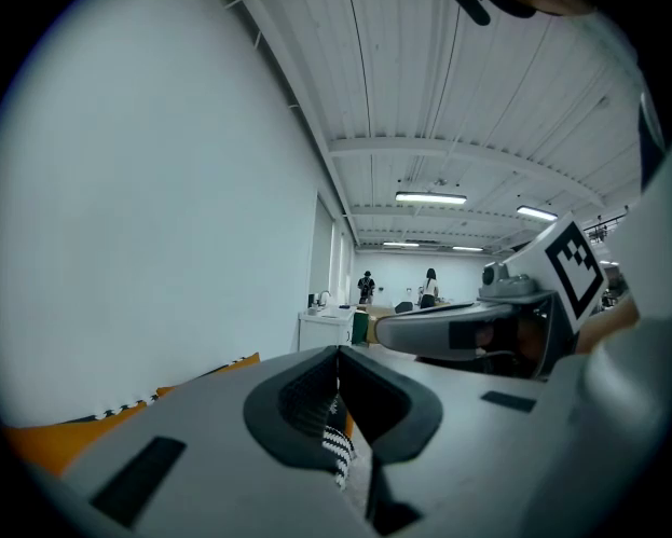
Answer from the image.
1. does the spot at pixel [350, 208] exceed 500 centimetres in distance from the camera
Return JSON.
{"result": false}
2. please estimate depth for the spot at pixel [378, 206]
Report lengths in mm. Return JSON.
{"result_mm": 3359}
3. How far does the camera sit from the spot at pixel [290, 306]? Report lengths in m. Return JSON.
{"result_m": 1.448}
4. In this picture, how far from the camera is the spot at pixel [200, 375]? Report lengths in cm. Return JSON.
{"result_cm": 55.4}
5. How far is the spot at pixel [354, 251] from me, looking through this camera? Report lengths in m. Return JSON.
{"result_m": 4.957}
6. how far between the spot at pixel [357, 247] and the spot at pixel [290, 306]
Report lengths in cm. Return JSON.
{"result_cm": 369.7}
